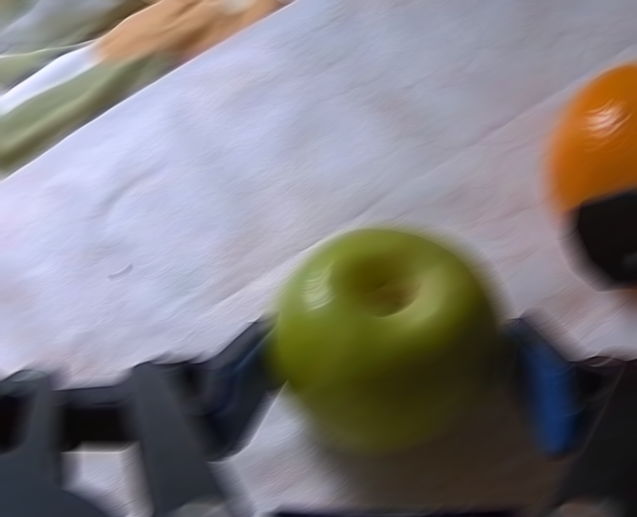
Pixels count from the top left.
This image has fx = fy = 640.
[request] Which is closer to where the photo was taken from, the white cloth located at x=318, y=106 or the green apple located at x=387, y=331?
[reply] the green apple
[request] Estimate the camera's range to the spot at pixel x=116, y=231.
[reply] roughly 221 mm
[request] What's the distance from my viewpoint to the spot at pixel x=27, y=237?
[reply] roughly 232 mm
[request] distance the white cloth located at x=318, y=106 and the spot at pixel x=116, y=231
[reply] roughly 85 mm
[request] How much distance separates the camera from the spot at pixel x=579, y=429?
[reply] roughly 102 mm
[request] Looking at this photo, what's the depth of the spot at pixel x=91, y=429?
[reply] roughly 98 mm
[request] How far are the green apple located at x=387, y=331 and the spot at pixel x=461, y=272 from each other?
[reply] roughly 21 mm
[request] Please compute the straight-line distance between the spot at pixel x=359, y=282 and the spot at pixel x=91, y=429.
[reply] roughly 62 mm
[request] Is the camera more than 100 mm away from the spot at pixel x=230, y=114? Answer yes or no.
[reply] yes
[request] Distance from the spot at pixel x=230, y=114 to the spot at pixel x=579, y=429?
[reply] roughly 176 mm
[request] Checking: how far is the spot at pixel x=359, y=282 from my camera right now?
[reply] roughly 133 mm
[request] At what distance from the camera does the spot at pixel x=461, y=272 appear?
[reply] roughly 132 mm
